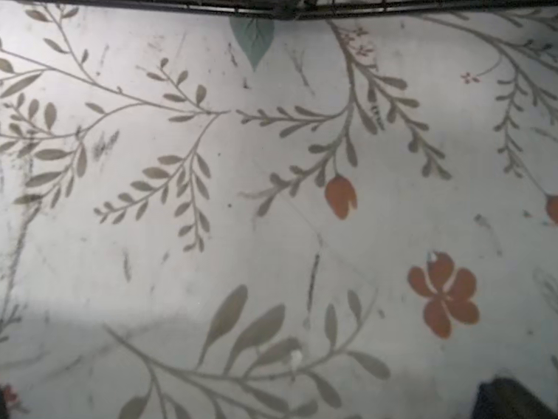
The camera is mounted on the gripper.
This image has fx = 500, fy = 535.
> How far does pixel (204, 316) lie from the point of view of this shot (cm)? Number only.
11.7
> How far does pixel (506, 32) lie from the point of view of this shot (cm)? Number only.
15.2
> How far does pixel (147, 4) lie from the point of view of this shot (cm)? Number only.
14.4
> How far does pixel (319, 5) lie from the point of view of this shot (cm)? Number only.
14.6
